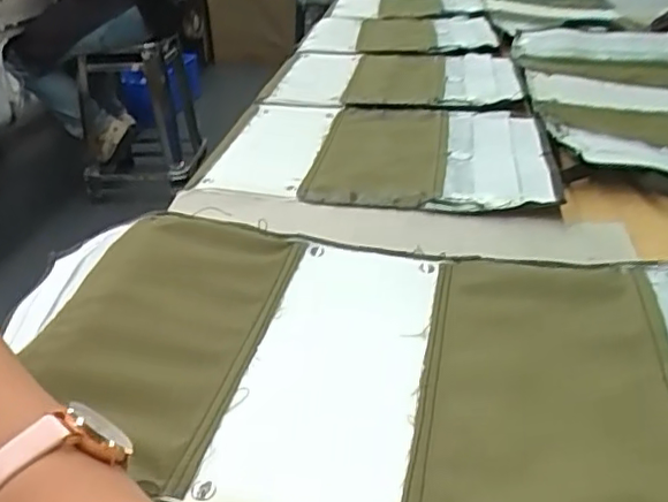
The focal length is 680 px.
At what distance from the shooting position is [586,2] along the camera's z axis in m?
1.366

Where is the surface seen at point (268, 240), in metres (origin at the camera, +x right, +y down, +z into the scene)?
(-0.044, -0.007, 0.459)

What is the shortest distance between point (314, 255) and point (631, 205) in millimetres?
296

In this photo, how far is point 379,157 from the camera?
0.655 meters

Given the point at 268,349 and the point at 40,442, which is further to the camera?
the point at 268,349

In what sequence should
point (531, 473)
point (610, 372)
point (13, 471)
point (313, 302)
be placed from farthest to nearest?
point (313, 302)
point (610, 372)
point (531, 473)
point (13, 471)

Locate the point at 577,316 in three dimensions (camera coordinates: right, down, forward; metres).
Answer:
(0.138, 0.037, 0.385)

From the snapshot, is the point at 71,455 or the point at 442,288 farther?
the point at 442,288

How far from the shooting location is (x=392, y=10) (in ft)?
4.125

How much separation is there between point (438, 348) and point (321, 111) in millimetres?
459

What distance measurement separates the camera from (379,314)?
0.489 meters

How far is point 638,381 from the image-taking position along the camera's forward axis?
331 mm

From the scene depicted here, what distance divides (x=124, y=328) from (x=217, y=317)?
51 millimetres

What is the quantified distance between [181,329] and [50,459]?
0.166 meters

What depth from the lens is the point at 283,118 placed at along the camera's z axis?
2.544 feet

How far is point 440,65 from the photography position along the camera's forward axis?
38.02 inches

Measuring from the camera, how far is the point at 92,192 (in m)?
2.461

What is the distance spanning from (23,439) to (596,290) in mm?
316

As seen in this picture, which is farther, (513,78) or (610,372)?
(513,78)

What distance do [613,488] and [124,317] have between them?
259 mm

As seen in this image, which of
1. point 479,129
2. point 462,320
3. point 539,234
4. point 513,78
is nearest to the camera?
point 462,320

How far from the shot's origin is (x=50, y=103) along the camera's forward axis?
7.649 ft

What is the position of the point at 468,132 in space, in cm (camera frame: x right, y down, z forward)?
(13.7, -12.1, 69.4)
